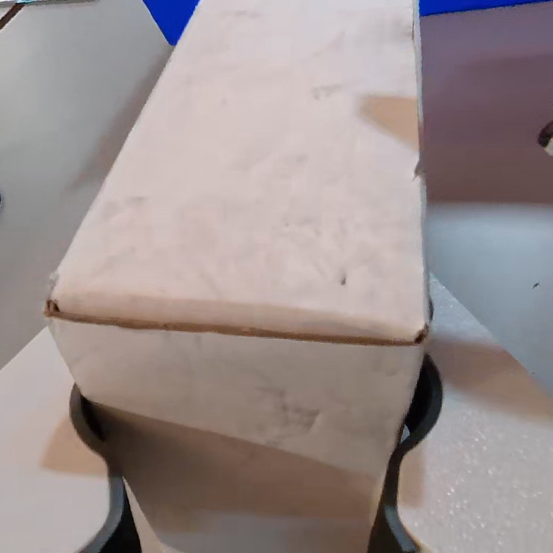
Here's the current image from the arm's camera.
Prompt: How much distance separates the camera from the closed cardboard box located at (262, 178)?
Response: 9.2 cm

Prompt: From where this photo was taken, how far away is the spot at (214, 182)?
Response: 9.2 cm

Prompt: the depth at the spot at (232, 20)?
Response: 12.9 cm

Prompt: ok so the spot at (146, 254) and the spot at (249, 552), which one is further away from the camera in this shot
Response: The spot at (249, 552)

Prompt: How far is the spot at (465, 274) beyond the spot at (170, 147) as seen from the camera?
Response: 12.0 cm

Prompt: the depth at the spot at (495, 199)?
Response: 23.7 cm

